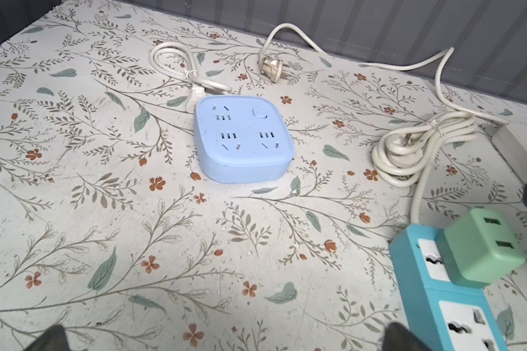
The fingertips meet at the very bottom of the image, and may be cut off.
To grab the green plug at pixel (481, 252), do I steer left or right?
right
How far apart sideways are the gripper tips and the light-blue square socket block at pixel (244, 142), and in what direction? In cm, please. A rough figure will do. Write numbers in words.
two centimetres right
Tool tip moves 10 centimetres along its heading. Still short of the light-blue square socket block at pixel (244, 142) afterwards? Write 1 for yes and 0 for no.
1
Left of the end effector or right of it, where's the blue power strip at pixel (447, 309)?
right
What forward distance along the gripper's axis separates the fingertips from the green plug at pixel (481, 252)? In cm, please. A rough figure will do. Write numbers in words.
eleven centimetres
